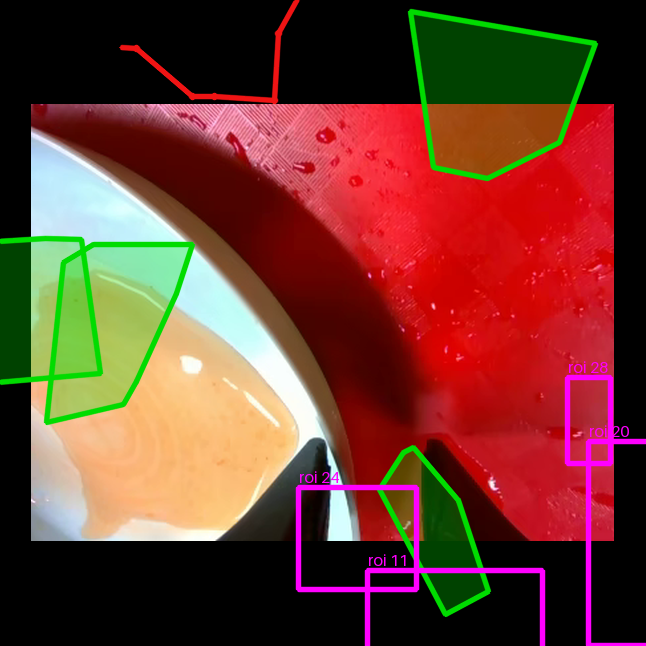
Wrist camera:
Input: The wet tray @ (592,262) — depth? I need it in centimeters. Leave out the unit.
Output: 8.2
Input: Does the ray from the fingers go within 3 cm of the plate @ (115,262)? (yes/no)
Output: No
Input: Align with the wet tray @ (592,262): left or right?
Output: right
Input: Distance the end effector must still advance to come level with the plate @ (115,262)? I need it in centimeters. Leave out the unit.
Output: 2.4
